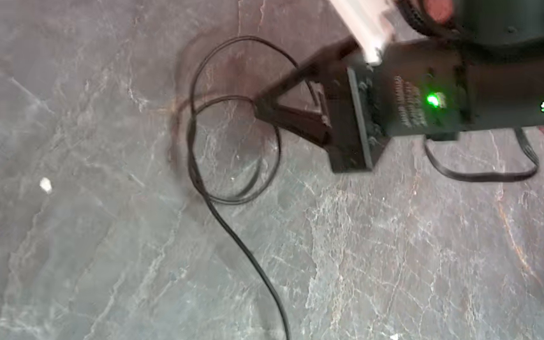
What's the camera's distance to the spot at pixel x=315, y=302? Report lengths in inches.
12.0 inches
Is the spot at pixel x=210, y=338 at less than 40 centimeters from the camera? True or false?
true
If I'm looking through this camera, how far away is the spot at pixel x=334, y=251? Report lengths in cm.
33.0 centimeters
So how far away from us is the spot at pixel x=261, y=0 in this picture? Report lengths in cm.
42.4 centimeters
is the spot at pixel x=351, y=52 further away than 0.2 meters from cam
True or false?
true
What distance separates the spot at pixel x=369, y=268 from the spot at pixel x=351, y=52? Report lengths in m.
0.164 meters
